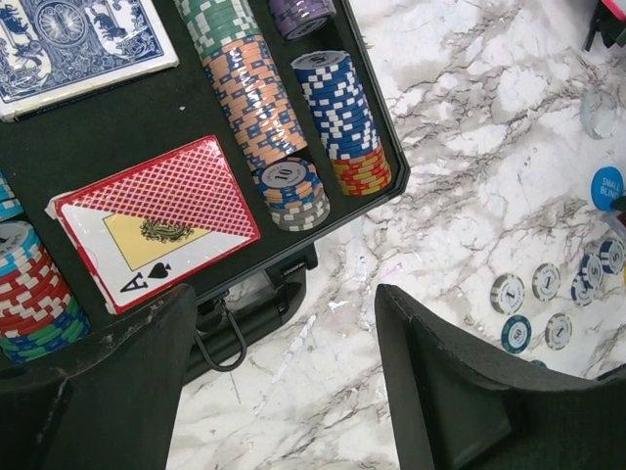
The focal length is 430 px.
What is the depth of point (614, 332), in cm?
50.0
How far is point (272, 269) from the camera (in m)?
0.266
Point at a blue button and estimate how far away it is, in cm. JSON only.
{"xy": [607, 180], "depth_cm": 47.2}
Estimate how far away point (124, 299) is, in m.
0.222
